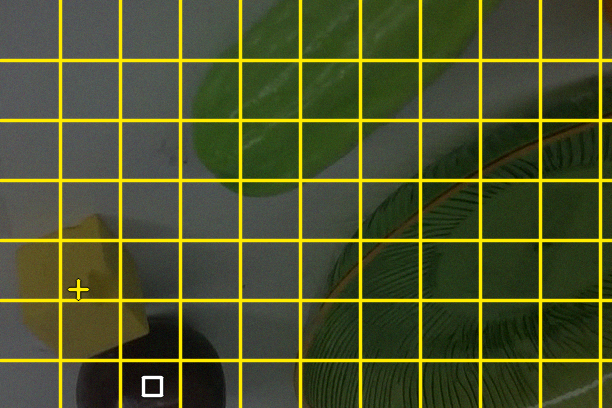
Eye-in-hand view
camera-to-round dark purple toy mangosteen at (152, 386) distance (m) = 0.36
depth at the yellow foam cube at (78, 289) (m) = 0.31
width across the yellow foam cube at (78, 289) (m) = 0.05
